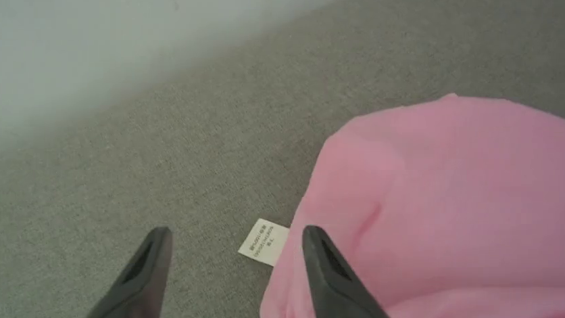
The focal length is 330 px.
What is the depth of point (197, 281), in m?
0.207
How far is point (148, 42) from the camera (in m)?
0.383
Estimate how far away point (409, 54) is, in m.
0.290
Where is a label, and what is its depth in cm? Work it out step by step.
Pixel: (264, 242)
Edges: (256, 261), (270, 222)
Apparent size = sqrt((270 - 256)^2 + (261 - 222)^2) = 41 px
Physical size: about 2.7 cm
Depth = focal length * physical size / apparent size = 330 * 2.7 / 41 = 21.7 cm
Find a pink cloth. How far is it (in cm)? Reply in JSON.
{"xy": [495, 224], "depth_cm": 17.8}
